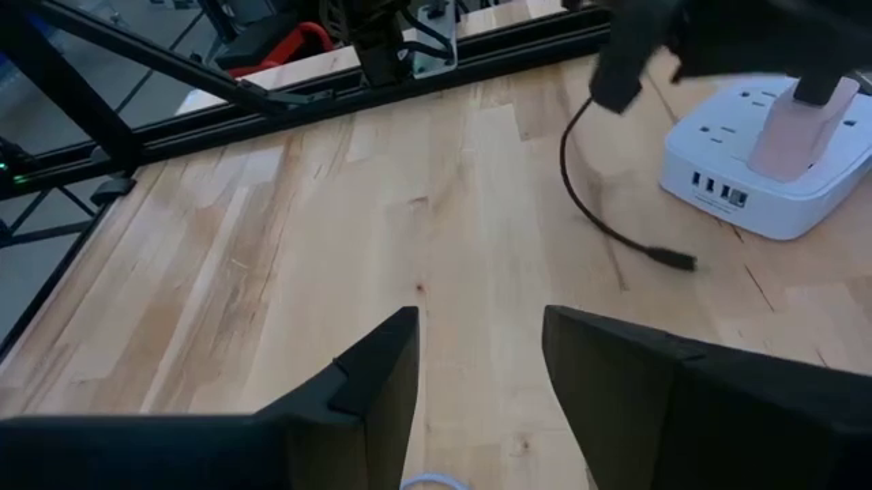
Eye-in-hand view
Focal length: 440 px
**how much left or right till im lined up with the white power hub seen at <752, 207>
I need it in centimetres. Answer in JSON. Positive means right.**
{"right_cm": 19}

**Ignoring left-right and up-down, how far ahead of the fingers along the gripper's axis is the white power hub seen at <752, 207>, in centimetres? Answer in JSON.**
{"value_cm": 17}

